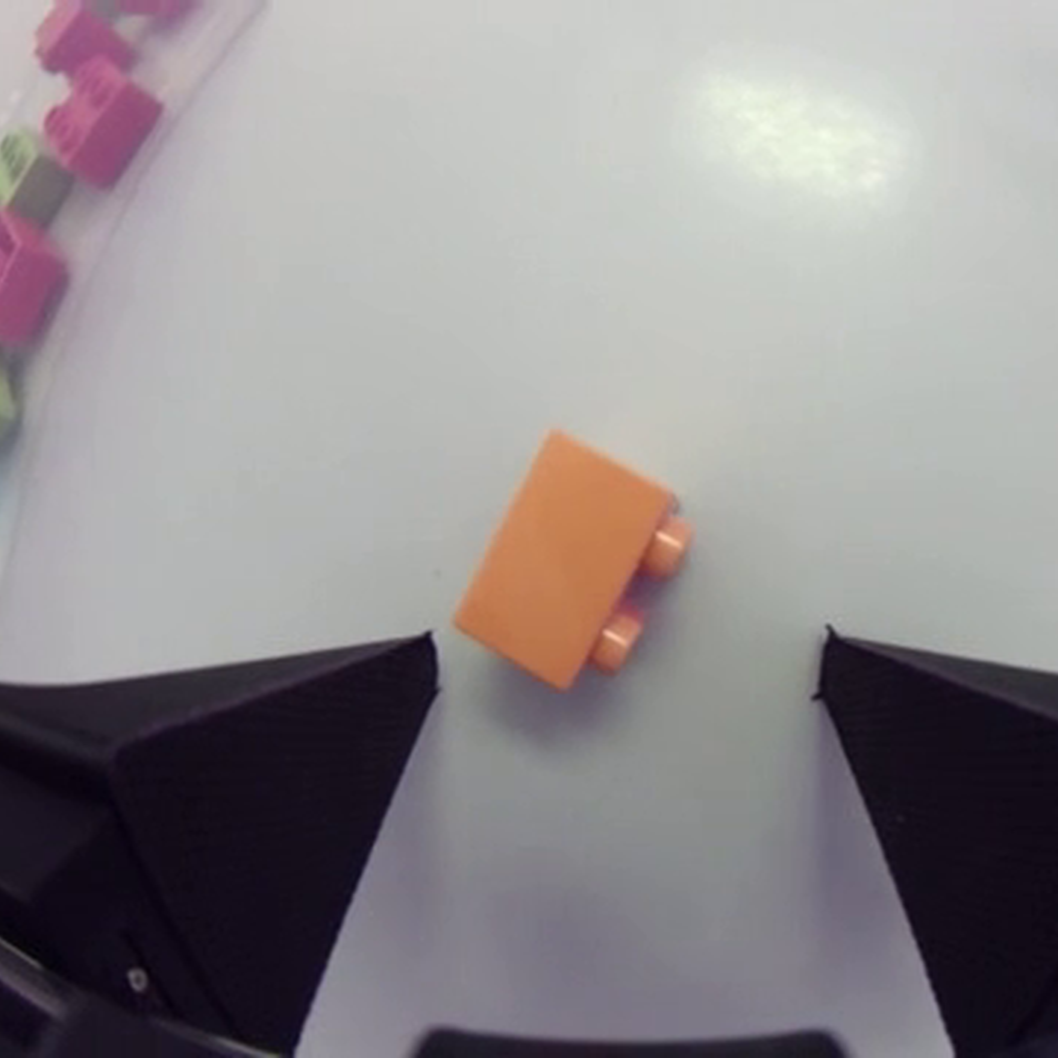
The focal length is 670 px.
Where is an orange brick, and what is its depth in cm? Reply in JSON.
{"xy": [568, 559], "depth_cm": 9.2}
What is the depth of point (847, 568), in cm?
11.4
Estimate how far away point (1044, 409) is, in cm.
11.1
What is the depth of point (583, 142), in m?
0.124
